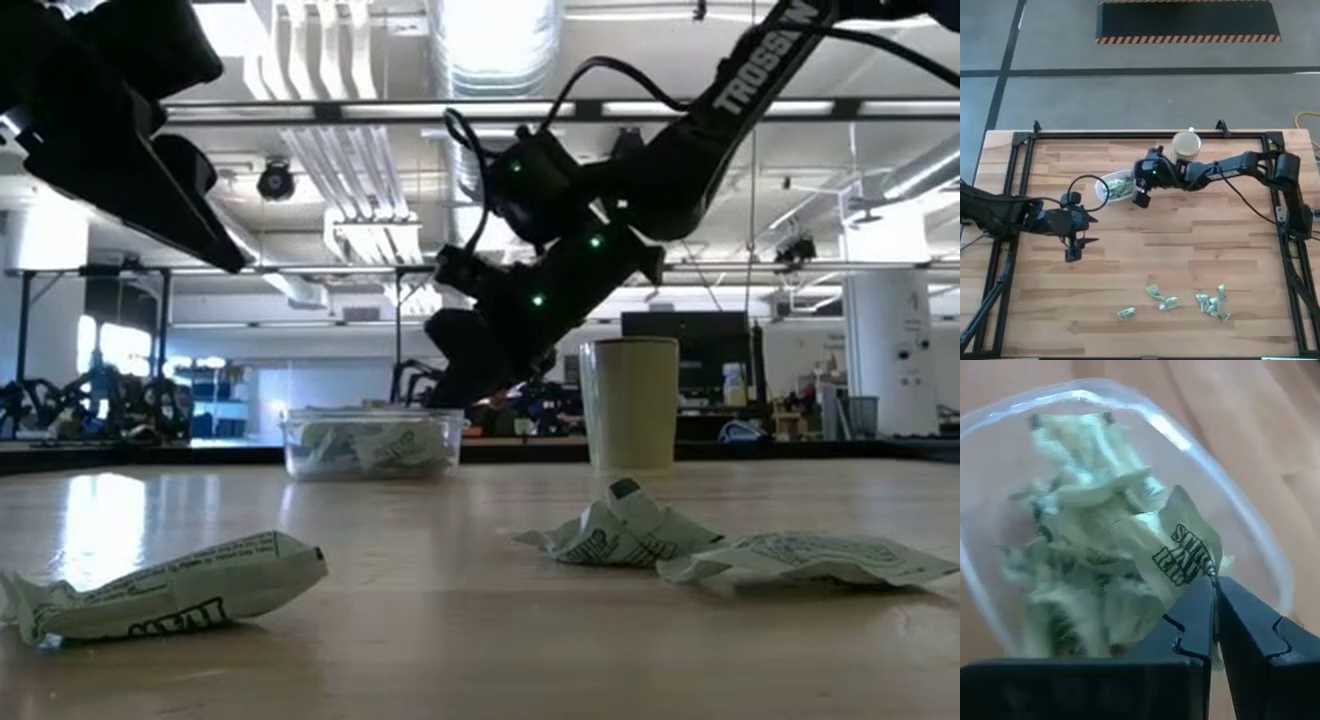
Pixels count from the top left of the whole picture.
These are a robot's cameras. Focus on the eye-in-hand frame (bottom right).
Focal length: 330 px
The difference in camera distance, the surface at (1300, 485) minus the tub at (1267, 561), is 2.9 cm.
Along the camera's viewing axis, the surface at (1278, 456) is 20.4 cm out.
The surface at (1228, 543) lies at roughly 16.7 cm from the camera.
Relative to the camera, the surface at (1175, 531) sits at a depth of 11.2 cm.
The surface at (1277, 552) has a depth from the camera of 16.6 cm.
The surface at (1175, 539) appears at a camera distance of 11.1 cm.
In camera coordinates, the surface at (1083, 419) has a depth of 14.1 cm.
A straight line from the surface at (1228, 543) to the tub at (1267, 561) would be 2.2 cm long.
